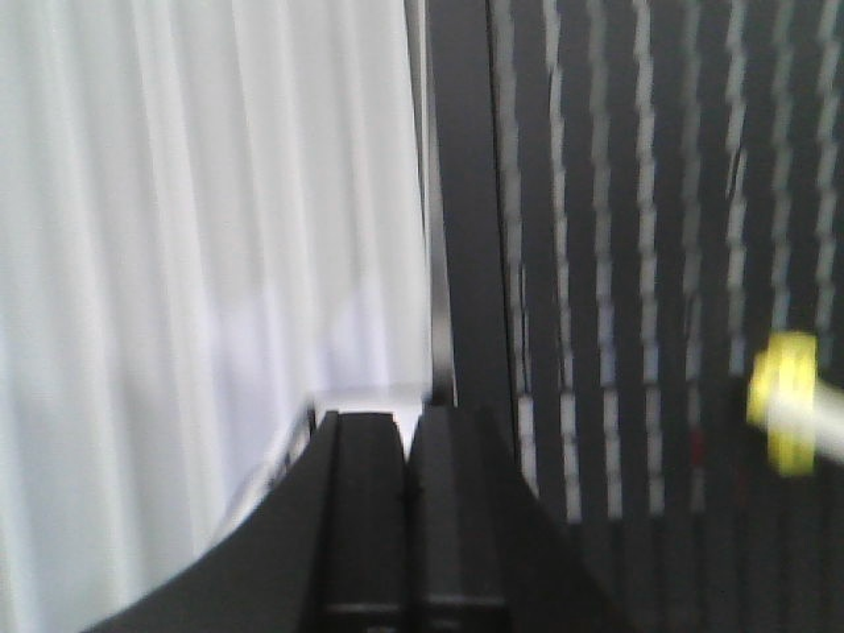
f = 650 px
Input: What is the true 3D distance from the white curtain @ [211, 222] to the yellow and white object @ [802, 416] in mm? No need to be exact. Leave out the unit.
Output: 864
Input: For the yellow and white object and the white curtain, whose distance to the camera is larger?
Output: white curtain
